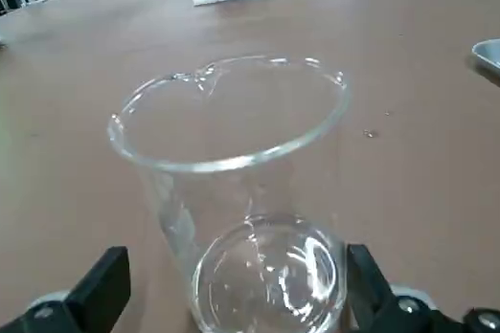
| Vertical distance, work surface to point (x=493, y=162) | 0.0 cm |
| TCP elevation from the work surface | 2.9 cm |
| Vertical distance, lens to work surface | 14.9 cm |
